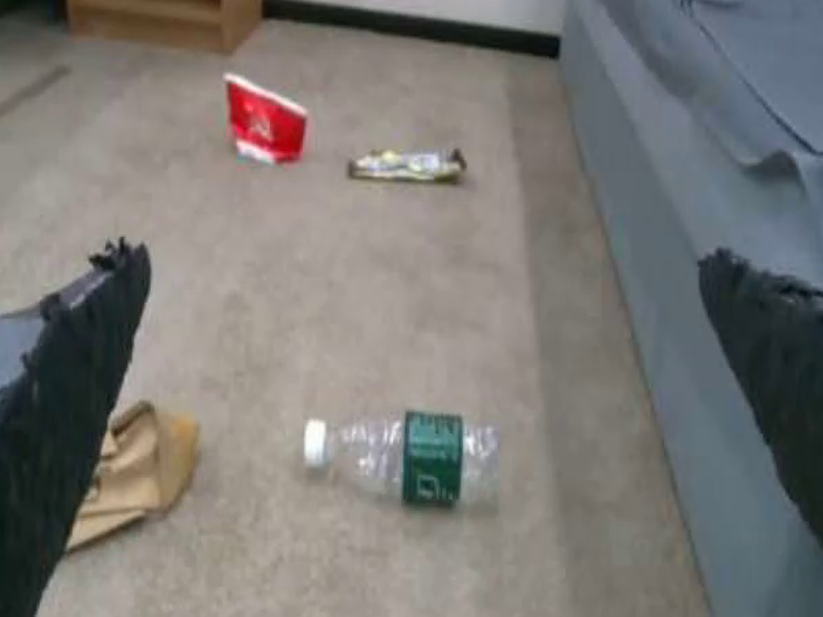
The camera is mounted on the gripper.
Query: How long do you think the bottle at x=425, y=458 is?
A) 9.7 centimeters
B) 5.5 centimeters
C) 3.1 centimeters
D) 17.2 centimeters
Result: D
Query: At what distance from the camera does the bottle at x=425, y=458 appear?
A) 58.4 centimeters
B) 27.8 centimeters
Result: A
